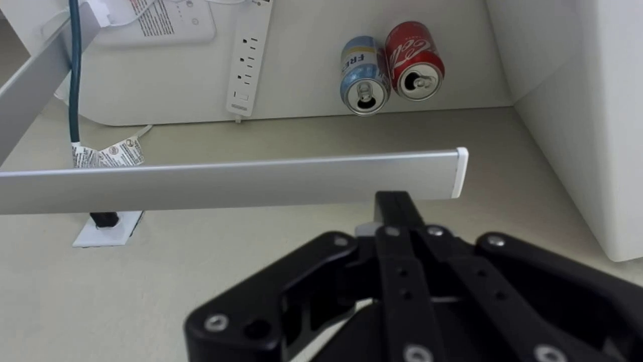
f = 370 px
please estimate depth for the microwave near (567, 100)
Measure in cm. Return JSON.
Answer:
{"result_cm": 31.1}
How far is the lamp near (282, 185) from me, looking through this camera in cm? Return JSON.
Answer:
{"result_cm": 21.3}
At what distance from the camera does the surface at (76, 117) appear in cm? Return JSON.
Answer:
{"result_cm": 42.2}
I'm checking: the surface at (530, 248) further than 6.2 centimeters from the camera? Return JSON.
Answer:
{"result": true}
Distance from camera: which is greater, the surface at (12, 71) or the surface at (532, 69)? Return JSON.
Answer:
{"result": "surface at (12, 71)"}
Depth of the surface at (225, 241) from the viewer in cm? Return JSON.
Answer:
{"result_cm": 46.5}
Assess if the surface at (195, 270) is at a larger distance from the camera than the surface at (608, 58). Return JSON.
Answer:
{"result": true}
